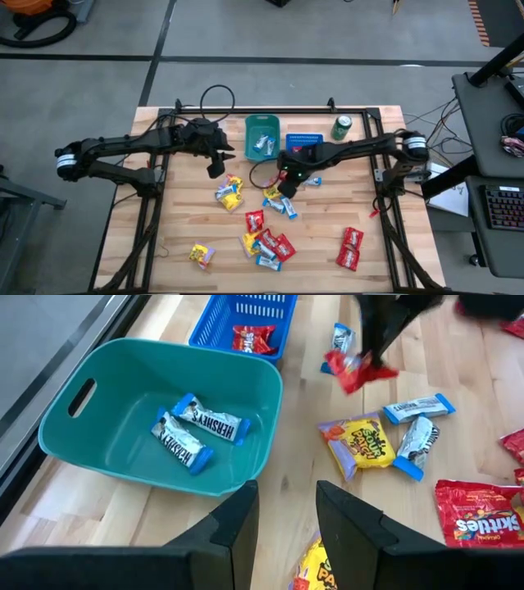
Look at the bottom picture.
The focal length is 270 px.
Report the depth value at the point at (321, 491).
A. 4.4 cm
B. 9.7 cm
B
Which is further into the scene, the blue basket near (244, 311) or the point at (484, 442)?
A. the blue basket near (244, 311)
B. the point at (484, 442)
A
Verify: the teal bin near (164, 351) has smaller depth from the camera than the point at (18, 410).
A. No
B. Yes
B
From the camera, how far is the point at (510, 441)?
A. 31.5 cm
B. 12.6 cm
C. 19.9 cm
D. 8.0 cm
A
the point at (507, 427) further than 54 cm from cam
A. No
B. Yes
A
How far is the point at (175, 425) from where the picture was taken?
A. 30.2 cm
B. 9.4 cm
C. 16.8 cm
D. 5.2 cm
A
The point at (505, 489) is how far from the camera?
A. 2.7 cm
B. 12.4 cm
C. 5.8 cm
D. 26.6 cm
D
